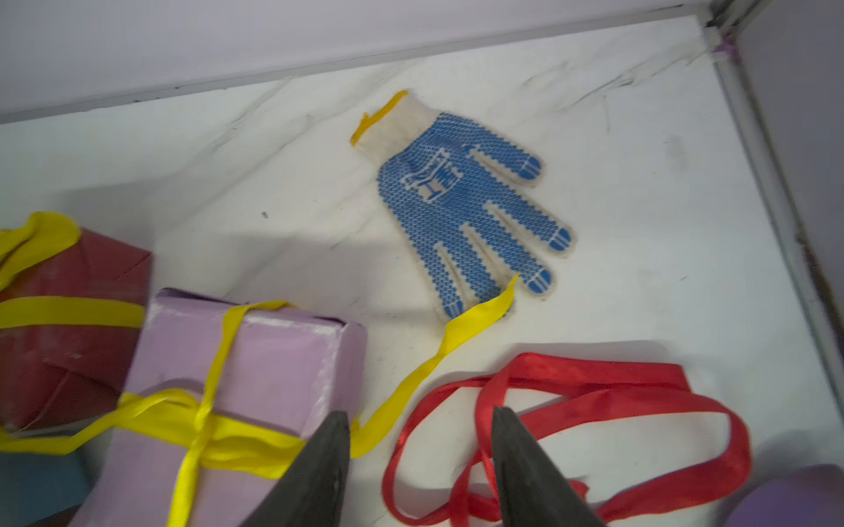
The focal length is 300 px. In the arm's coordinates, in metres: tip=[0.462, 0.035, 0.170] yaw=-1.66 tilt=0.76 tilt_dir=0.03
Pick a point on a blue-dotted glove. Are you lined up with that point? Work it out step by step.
Blue-dotted glove: at (461, 201)
Going straight down, the gripper lands at: (438, 380)
Error right in the image ~ 0.023 m
Error up in the image ~ 0.143 m
Image right, in the arm's axes = (cos(yaw), sin(yaw)) = (cos(-1.66), sin(-1.66)) = (-0.089, -0.996)
Image up, in the arm's axes = (-sin(yaw), cos(yaw)) = (0.996, -0.089)
Move = error right * image right + error up * image up = 0.023 * (-0.089, -0.996) + 0.143 * (0.996, -0.089) = (0.140, -0.036) m
Target = tip + move = (0.462, 0.035) + (0.140, -0.036) = (0.602, -0.001) m
Distance to move = sqrt(0.140**2 + (-0.036)**2) = 0.145 m
Lined up (within 0.02 m)? 0.145 >= 0.02, so no
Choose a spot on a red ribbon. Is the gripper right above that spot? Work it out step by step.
Red ribbon: at (593, 402)
Going straight down, the gripper lands at: (438, 380)
Error right in the image ~ 0.113 m
Error up in the image ~ -0.011 m
Image right, in the arm's axes = (cos(yaw), sin(yaw)) = (cos(-1.66), sin(-1.66)) = (-0.089, -0.996)
Image up, in the arm's axes = (-sin(yaw), cos(yaw)) = (0.996, -0.089)
Move = error right * image right + error up * image up = 0.113 * (-0.089, -0.996) + (-0.011) * (0.996, -0.089) = (-0.021, -0.112) m
Target = tip + move = (0.462, 0.035) + (-0.021, -0.112) = (0.441, -0.077) m
Distance to move = sqrt((-0.021)**2 + (-0.112)**2) = 0.114 m
Lined up (within 0.02 m)? 0.114 >= 0.02, so no
